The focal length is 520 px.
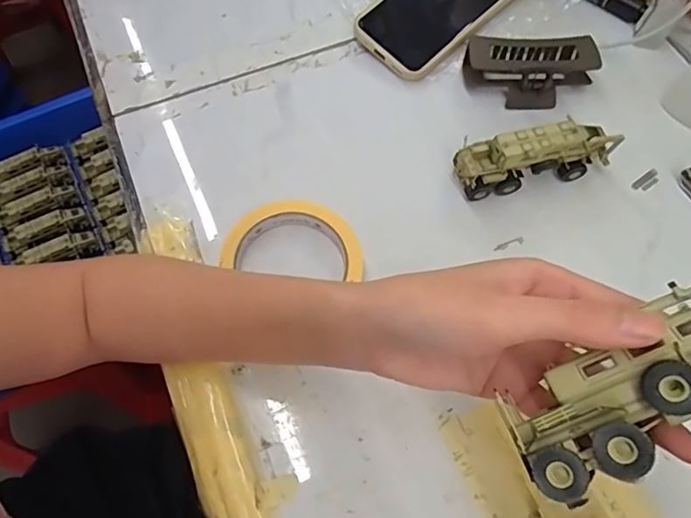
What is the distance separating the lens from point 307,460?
33.1 cm

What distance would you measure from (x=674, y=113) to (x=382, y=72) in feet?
0.79

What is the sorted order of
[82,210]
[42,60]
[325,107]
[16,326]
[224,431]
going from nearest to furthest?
[16,326] < [224,431] < [325,107] < [82,210] < [42,60]

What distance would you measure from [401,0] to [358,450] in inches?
14.86

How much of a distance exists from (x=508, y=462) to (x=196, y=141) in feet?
1.08

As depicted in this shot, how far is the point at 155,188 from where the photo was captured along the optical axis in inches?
15.67

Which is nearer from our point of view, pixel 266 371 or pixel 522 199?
pixel 266 371

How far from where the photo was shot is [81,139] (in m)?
0.70

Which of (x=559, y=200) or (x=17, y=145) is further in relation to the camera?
(x=17, y=145)

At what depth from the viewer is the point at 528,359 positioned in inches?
9.64

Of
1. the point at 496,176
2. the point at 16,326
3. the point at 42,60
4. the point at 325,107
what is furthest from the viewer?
the point at 42,60

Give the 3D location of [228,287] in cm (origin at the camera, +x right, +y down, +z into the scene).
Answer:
(-6.5, 1.6, 28.5)

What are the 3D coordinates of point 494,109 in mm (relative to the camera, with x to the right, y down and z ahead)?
(124, -126, 447)

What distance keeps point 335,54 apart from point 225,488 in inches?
14.18

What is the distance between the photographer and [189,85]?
44.2 cm

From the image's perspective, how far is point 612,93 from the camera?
452mm

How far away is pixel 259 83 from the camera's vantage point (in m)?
0.45

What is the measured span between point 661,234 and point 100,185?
626 mm

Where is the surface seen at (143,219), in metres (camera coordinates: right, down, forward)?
(-0.157, -0.030, 0.393)

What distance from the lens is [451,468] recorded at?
1.093 feet

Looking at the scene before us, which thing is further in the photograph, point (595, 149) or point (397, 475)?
point (595, 149)

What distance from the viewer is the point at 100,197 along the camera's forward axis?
0.67 m

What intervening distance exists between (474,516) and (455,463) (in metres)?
0.03
